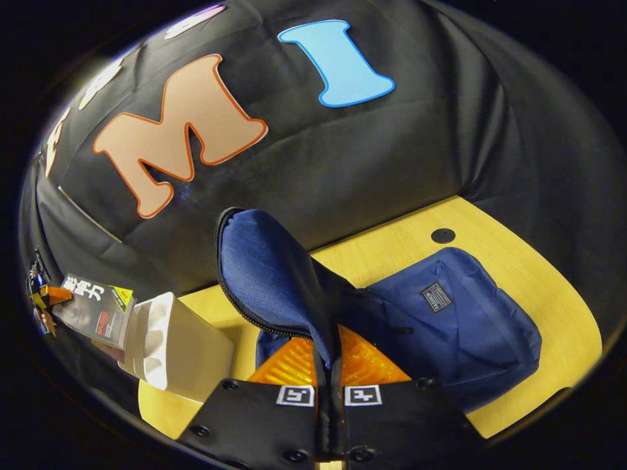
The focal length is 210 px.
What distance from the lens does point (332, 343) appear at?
98mm

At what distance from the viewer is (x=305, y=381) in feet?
0.225

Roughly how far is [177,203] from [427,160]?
56.1 cm

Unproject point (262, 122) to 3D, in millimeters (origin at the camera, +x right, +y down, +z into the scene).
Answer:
(-98, -232, 321)

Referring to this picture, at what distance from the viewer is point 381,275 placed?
1.212 ft

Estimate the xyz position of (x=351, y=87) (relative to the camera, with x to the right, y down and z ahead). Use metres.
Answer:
(0.063, -0.318, 0.294)

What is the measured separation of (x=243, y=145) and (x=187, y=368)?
0.449 meters

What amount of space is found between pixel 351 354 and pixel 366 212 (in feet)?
1.355

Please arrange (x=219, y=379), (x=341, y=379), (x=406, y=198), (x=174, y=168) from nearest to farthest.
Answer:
(x=341, y=379) → (x=219, y=379) → (x=174, y=168) → (x=406, y=198)

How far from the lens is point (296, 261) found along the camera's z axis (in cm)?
12.2

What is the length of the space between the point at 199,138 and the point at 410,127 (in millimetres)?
415

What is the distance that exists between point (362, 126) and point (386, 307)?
364mm

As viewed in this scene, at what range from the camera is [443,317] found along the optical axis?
8.29 inches

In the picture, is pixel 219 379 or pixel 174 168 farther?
pixel 174 168

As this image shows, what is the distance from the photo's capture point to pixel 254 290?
0.102 m

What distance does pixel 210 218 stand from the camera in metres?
0.425

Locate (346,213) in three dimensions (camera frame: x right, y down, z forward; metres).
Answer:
(0.074, -0.055, 0.465)

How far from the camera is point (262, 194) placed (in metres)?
0.411

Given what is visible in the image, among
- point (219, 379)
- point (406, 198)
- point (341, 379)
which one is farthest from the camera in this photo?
point (406, 198)

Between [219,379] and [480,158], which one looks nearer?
[219,379]

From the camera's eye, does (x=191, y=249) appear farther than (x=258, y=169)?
Yes

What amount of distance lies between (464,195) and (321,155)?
0.406 m

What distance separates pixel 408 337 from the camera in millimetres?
210
